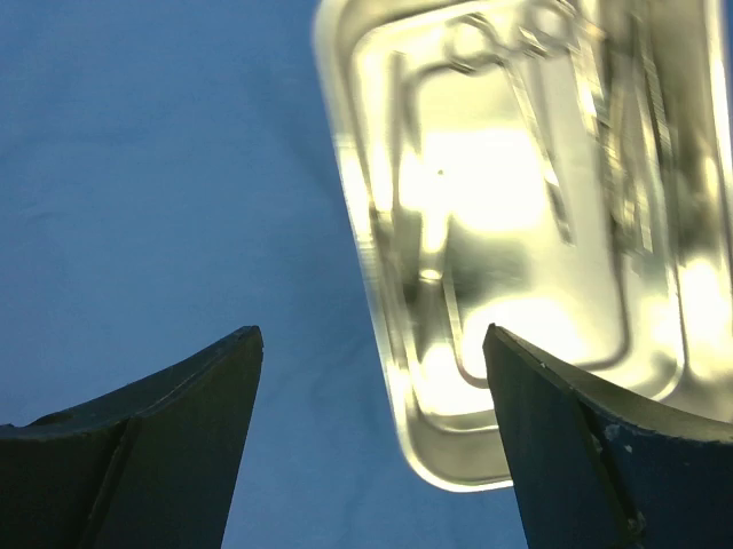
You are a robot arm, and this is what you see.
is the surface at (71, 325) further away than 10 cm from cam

Yep.

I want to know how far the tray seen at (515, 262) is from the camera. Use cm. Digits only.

23.8

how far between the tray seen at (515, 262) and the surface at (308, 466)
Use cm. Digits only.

16.7

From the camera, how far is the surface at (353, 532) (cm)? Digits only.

26.9

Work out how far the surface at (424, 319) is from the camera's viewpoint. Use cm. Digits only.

24.7

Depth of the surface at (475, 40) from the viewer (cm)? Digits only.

22.4

